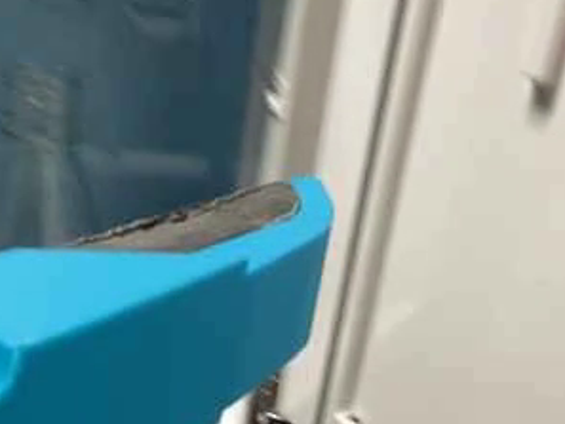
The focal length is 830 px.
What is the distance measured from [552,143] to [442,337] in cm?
7.6

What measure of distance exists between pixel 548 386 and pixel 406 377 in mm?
62

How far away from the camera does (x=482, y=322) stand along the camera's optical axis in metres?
0.254

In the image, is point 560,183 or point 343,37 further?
point 343,37

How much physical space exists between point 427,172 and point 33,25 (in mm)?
278

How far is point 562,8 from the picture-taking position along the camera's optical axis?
21.9 cm

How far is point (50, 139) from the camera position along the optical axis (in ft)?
1.604

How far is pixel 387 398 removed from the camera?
29.6 cm

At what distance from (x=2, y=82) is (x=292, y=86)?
0.227 meters

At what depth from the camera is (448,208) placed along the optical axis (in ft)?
0.865

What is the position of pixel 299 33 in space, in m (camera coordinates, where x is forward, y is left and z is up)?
(0.306, -0.006, 0.065)

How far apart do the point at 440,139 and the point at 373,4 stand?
0.053 m

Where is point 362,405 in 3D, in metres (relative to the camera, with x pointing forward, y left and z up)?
(0.309, -0.030, -0.073)

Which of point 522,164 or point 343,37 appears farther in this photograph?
point 343,37

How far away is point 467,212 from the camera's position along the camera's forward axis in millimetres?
256

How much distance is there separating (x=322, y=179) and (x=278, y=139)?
1.08 inches

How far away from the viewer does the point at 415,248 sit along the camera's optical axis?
27.8 centimetres

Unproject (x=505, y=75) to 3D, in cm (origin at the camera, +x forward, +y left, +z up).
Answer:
(24.1, -6.4, 3.9)

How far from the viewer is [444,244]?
0.265 meters

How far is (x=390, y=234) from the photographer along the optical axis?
28.8cm
